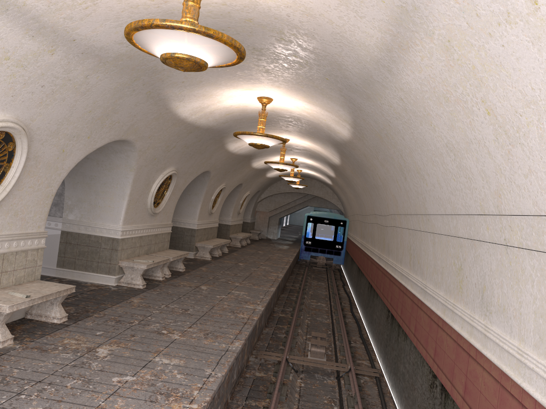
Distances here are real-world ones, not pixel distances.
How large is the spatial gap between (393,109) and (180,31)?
2717mm

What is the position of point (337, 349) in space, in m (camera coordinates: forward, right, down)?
(10.83, 1.48, 3.33)

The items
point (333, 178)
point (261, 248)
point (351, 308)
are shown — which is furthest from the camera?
point (261, 248)

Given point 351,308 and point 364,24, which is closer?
point 364,24

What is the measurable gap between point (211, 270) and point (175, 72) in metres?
7.59

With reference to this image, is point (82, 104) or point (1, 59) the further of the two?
point (82, 104)

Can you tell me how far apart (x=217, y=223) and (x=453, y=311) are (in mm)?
14300

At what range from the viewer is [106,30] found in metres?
5.11

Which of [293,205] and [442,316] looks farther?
[293,205]

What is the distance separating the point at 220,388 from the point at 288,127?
739cm

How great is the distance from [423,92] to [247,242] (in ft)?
68.1

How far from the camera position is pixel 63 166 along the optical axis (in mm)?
6961

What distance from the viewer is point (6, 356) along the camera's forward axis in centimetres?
521

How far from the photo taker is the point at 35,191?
6567mm

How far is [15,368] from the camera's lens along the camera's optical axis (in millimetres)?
4931

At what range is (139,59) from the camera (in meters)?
6.08

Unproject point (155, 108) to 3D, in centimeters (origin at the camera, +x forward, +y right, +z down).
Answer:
(793, -196, -161)

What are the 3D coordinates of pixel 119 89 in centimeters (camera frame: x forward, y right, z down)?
(661, -215, -161)

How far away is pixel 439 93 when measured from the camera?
3869 millimetres

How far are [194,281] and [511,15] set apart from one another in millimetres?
9931

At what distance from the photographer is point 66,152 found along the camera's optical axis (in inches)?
269

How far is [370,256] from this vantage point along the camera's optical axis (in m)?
13.3

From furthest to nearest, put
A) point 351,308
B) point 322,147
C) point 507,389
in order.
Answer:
point 351,308 → point 322,147 → point 507,389
